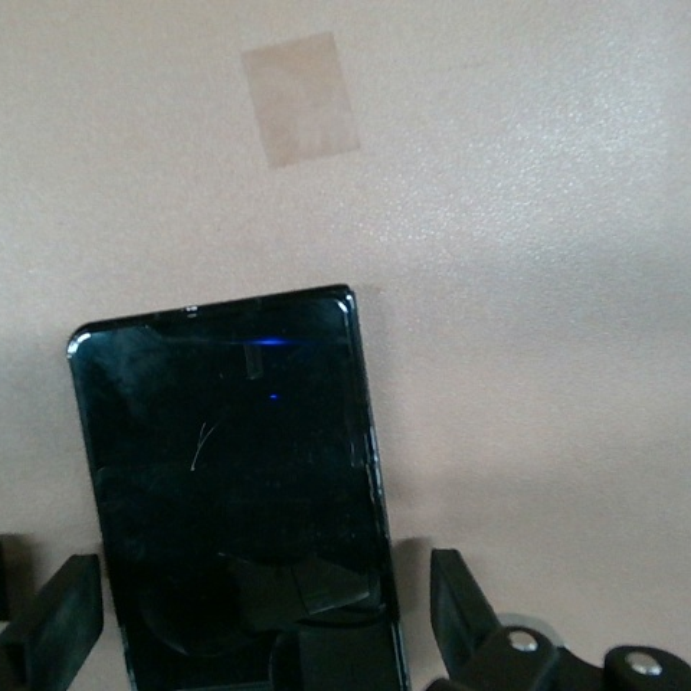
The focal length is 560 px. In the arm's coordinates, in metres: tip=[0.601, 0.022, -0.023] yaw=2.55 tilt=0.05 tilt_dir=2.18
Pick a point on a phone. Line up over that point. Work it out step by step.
Phone: pixel (228, 421)
Spot straight below the gripper: (268, 562)
Offset right in the picture ≈ -0.008 m
Offset up in the picture ≈ 0.049 m
Picture right, in the arm's axes = (cos(yaw), sin(yaw)) = (cos(2.55), sin(2.55)) = (-0.830, 0.558)
Picture up, in the arm's axes = (-sin(yaw), cos(yaw)) = (-0.558, -0.830)
Move = offset right · picture right + offset up · picture up = -0.008 · (-0.830, 0.558) + 0.049 · (-0.558, -0.830) = (-0.021, -0.045) m
Goal = tip + move = (0.601, 0.022) + (-0.021, -0.045) = (0.580, -0.023) m
Distance to move = √((-0.021)² + (-0.045)²) = 0.050 m
Already lined up (within 0.02 m)? 0.050 ≥ 0.02, so no
